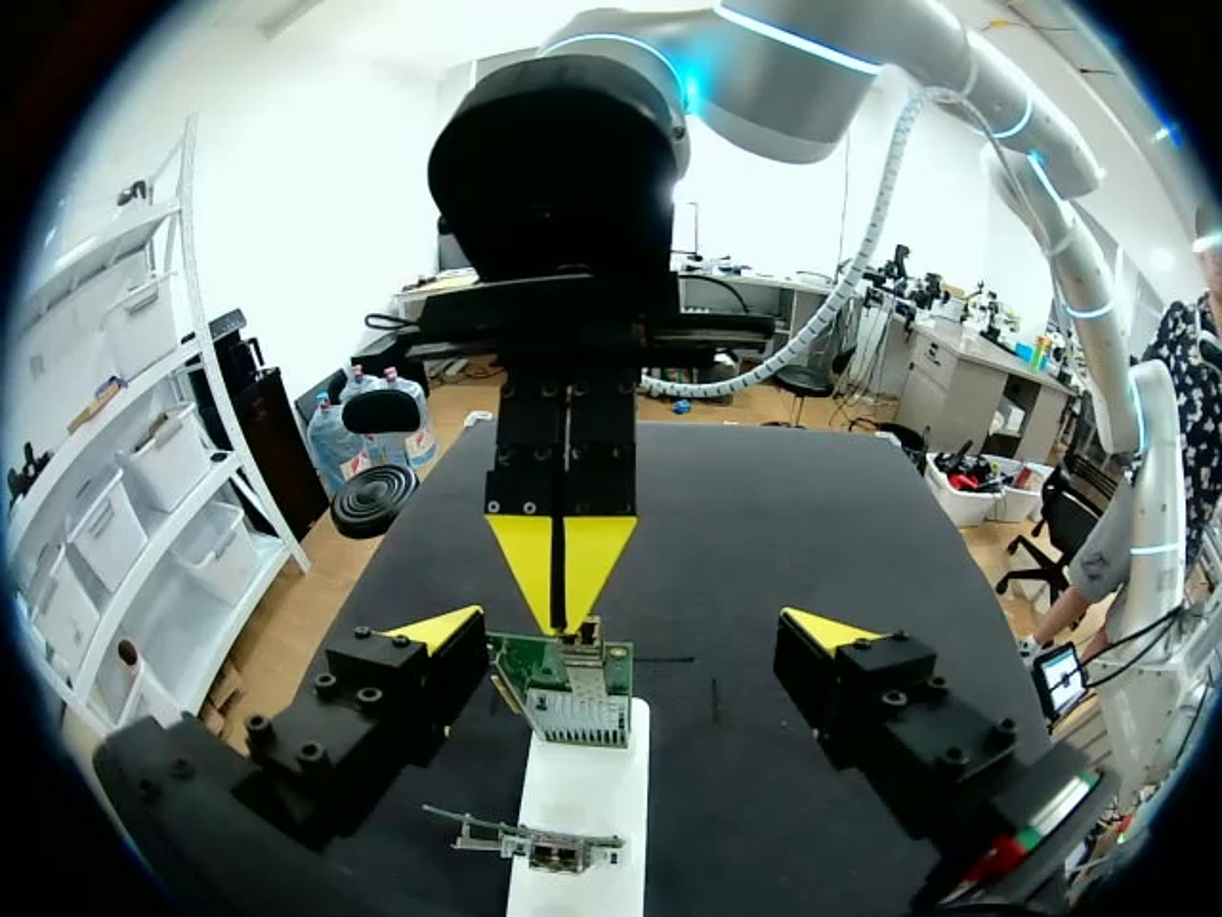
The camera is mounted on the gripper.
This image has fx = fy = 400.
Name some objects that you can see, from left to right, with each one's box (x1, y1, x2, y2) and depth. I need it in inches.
large water bottle: [307, 392, 372, 495]; 59.3 in
black round stool: [330, 464, 416, 539]; 39.6 in
large water bottle: [384, 367, 437, 468]; 68.8 in
black round stool: [764, 365, 834, 428]; 70.3 in
white storage bin: [926, 453, 1001, 527]; 52.3 in

